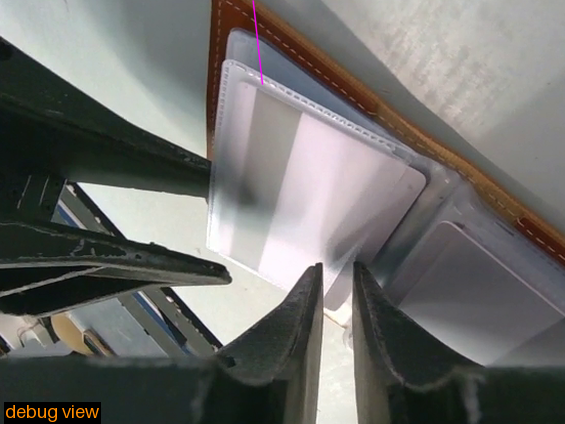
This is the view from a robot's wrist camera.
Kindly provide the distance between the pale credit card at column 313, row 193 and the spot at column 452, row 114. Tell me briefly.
~4.6 centimetres
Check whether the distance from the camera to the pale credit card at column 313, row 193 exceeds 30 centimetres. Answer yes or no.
No
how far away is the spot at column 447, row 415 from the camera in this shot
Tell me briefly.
3.5 centimetres, roughly.
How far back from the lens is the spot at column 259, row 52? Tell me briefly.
Estimated at 11.8 centimetres.
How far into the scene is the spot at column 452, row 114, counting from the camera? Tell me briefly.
9.8 centimetres from the camera.
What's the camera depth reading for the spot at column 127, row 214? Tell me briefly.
30.1 centimetres.
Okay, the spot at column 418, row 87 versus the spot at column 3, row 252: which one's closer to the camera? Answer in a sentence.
That's the spot at column 418, row 87.
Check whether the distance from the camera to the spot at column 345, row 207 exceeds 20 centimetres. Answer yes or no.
No
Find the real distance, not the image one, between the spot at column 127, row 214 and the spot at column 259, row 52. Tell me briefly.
approx 21.1 centimetres
